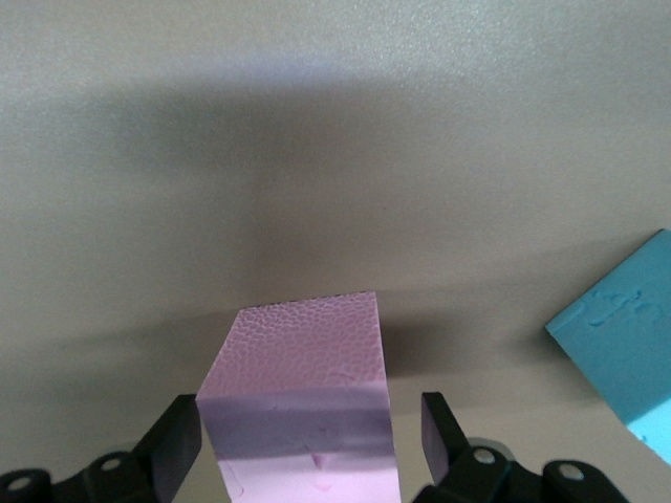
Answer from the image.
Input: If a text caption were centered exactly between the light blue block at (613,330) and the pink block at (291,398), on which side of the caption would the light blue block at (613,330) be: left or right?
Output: Right
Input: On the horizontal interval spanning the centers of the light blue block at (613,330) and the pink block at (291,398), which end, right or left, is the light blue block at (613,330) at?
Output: Right
